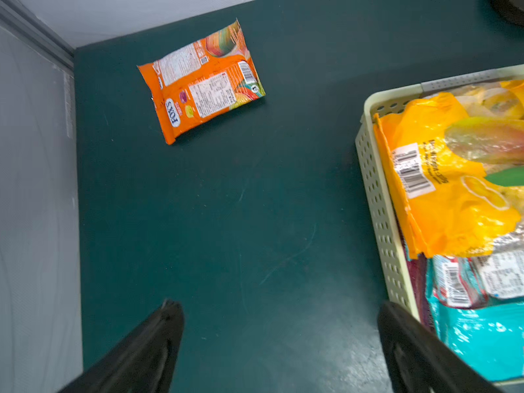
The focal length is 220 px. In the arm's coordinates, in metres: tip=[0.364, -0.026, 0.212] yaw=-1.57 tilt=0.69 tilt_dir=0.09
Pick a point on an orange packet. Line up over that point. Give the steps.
Orange packet: pixel (204, 79)
Spot straight below the gripper: (292, 266)
Gap right in the image: about -0.125 m
Gap up in the image: about 0.249 m
Image right, in the arm's axes = (cos(yaw), sin(yaw)) = (cos(-1.57), sin(-1.57)) = (0.001, -1.000)
Image up, in the arm's axes = (-sin(yaw), cos(yaw)) = (1.000, 0.001)
Move = gap right * image right + gap up * image up = -0.125 * (0.001, -1.000) + 0.249 * (1.000, 0.001) = (0.249, 0.125) m
Goal = tip + move = (0.364, -0.026) + (0.249, 0.125) = (0.613, 0.099) m
Length of the move = sqrt(0.249^2 + 0.125^2) = 0.279 m
Lined up to begin with (within 0.02 m)? 0.279 >= 0.02, so no
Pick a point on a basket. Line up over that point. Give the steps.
Basket: pixel (387, 101)
Spot straight below the gripper: (292, 266)
Gap right in the image: about 0.109 m
Gap up in the image: about 0.168 m
Image right, in the arm's axes = (cos(yaw), sin(yaw)) = (cos(-1.57), sin(-1.57)) = (0.001, -1.000)
Image up, in the arm's axes = (-sin(yaw), cos(yaw)) = (1.000, 0.001)
Move = gap right * image right + gap up * image up = 0.109 * (0.001, -1.000) + 0.168 * (1.000, 0.001) = (0.168, -0.109) m
Goal = tip + move = (0.364, -0.026) + (0.168, -0.109) = (0.532, -0.135) m
Length of the move = sqrt(0.168^2 + (-0.109)^2) = 0.200 m
Lined up to begin with (within 0.02 m)? 0.200 >= 0.02, so no
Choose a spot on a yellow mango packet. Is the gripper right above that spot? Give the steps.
Yellow mango packet: pixel (490, 156)
Spot straight below the gripper: (292, 266)
Gap right in the image: about 0.166 m
Gap up in the image: about 0.091 m
Image right, in the arm's axes = (cos(yaw), sin(yaw)) = (cos(-1.57), sin(-1.57)) = (0.001, -1.000)
Image up, in the arm's axes = (-sin(yaw), cos(yaw)) = (1.000, 0.001)
Move = gap right * image right + gap up * image up = 0.166 * (0.001, -1.000) + 0.091 * (1.000, 0.001) = (0.091, -0.166) m
Goal = tip + move = (0.364, -0.026) + (0.091, -0.166) = (0.455, -0.192) m
Length of the move = sqrt(0.091^2 + (-0.166)^2) = 0.189 m
Lined up (within 0.02 m)? 0.189 >= 0.02, so no
